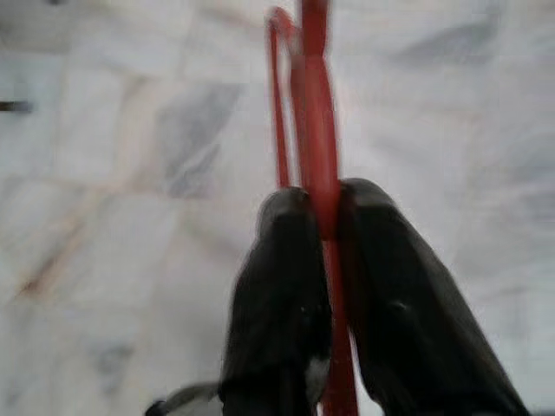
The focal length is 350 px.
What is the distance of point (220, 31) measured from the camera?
75.9 cm

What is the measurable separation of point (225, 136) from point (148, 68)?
247 millimetres

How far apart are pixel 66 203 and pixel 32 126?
0.203m

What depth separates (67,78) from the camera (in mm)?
791

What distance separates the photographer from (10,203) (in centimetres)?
77.4

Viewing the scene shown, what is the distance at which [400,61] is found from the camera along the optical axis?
723 millimetres

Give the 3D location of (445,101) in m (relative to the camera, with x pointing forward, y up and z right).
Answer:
(0.707, 0.207, 0.342)

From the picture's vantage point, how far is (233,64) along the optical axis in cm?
74.2

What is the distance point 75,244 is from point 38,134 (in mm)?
269

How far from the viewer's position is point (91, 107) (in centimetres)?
77.4

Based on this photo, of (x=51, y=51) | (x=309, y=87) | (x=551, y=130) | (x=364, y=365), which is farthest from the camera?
(x=51, y=51)

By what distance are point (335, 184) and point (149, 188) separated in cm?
70.1

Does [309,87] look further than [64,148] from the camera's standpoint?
No

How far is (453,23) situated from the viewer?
0.737 m

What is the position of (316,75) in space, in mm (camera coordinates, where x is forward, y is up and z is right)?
(95, 35, 11)

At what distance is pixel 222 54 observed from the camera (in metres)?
0.750

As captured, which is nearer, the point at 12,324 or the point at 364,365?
the point at 364,365
